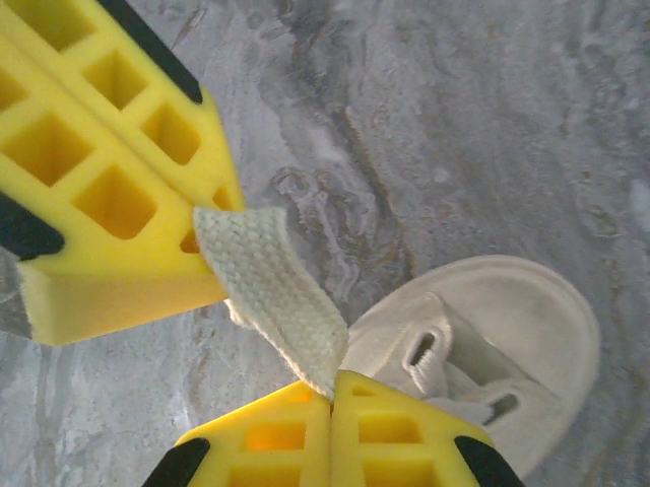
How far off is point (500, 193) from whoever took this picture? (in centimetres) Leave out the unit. 24.3
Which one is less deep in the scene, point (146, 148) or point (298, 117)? point (146, 148)
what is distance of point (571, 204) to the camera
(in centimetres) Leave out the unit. 23.2
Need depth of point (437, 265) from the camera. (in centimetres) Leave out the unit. 23.4
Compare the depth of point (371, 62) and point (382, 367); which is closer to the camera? point (382, 367)
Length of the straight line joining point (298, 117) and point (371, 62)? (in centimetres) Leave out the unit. 7.0
